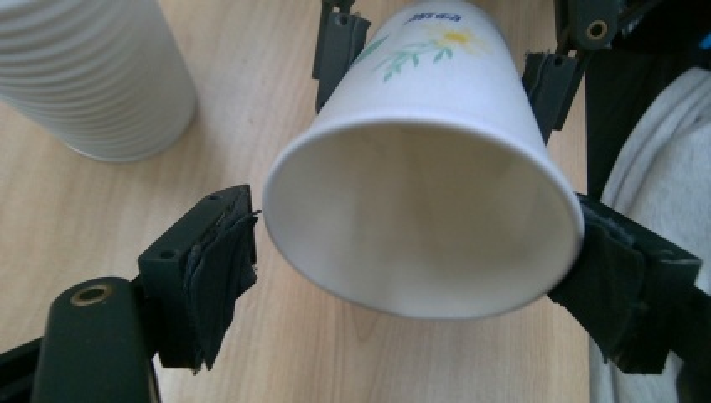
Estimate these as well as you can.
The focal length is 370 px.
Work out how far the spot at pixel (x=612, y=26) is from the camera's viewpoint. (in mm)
101 millimeters
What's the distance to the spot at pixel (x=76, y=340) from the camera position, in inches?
2.2 inches
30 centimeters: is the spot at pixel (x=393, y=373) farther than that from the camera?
no
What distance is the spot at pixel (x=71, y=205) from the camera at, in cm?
17.6 centimeters
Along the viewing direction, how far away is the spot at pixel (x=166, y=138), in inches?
7.3 inches
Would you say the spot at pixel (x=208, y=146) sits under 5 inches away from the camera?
no
